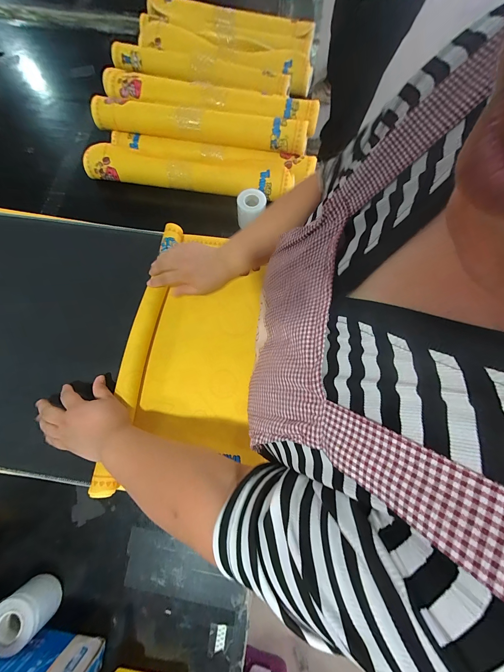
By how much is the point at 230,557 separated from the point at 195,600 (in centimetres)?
31.0

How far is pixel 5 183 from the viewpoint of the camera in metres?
0.70

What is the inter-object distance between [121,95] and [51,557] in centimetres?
99.2

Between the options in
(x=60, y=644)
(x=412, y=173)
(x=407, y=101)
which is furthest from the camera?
(x=60, y=644)

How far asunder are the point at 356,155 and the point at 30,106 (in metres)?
1.05

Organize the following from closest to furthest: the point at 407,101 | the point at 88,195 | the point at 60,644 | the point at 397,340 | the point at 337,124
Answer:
1. the point at 397,340
2. the point at 407,101
3. the point at 60,644
4. the point at 88,195
5. the point at 337,124

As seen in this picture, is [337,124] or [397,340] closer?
[397,340]

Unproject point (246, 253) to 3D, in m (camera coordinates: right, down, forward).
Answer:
(-0.010, -0.140, 0.447)

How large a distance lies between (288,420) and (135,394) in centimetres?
31.8

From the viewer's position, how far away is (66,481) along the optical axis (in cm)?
40.0

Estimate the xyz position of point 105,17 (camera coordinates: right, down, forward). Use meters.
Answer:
(-0.496, -1.070, 0.873)

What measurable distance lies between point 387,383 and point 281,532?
0.14 metres

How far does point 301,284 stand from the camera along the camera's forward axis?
0.26 m

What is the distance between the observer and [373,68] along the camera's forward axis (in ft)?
3.93

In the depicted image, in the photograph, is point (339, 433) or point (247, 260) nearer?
point (339, 433)

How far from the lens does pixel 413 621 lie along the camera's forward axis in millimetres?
116

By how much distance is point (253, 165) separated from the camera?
601mm

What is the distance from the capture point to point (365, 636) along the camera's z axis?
13.6 centimetres

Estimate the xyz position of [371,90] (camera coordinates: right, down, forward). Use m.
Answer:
(0.563, -1.157, 1.270)

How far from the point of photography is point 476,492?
0.11 metres

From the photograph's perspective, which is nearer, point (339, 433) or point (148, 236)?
point (339, 433)

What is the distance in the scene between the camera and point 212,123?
0.61 m

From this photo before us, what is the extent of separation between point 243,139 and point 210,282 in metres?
0.40
